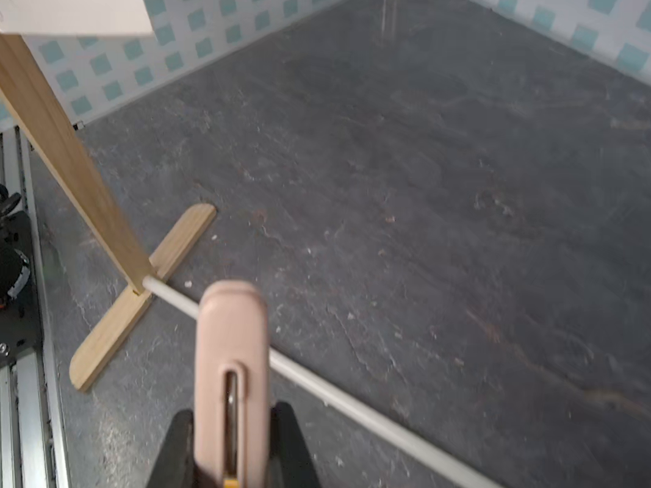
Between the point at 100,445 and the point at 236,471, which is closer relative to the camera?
the point at 236,471

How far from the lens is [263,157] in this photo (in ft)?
1.692

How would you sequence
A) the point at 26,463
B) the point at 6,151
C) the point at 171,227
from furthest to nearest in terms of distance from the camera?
1. the point at 6,151
2. the point at 171,227
3. the point at 26,463

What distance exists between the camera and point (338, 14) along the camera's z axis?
68.8cm

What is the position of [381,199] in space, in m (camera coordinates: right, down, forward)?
(0.055, -0.048, 0.476)

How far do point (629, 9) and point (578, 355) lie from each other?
422 millimetres

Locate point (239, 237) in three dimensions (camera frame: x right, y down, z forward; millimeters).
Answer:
(-98, -7, 450)

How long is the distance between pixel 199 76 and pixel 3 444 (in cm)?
52.3

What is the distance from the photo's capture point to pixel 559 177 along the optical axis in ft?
1.604

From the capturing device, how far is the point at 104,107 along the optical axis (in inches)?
25.52

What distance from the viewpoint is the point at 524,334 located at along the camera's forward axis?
398 millimetres

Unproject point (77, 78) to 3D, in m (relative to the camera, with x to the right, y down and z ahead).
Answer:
(-0.409, -0.256, 0.589)

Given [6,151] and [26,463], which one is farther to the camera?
[6,151]

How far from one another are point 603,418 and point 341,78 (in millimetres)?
442

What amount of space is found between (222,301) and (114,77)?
0.702 m

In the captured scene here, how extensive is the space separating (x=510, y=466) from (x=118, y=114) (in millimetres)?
606

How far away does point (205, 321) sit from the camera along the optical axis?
0.077 m

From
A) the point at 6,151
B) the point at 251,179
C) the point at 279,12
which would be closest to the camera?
the point at 251,179

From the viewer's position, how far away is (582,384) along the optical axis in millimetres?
378

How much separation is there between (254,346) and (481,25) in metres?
0.685

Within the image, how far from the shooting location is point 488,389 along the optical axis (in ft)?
1.223

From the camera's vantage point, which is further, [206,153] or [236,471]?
[206,153]

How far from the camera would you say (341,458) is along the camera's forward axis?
340 millimetres
